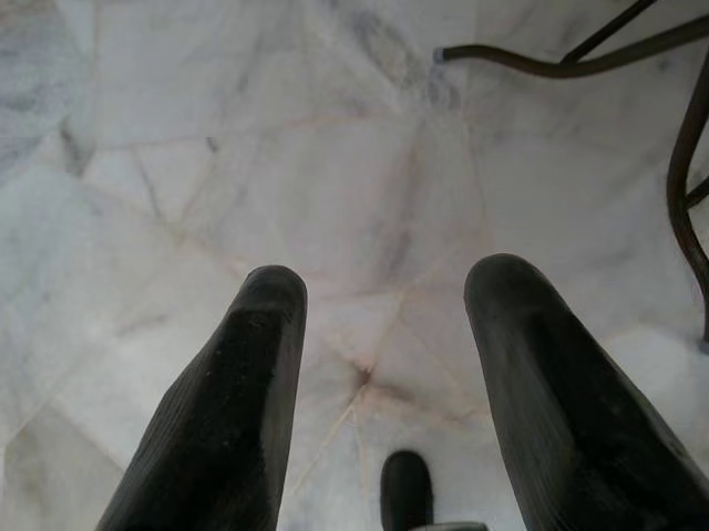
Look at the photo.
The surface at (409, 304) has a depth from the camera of 26.3 inches.
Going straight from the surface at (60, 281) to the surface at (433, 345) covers 23.1 inches.
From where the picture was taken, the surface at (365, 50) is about 31.2 inches away.
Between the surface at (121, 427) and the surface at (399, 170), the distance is 22.3 inches.
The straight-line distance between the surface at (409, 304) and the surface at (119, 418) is 17.8 inches.
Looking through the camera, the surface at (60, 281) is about 27.6 inches away.
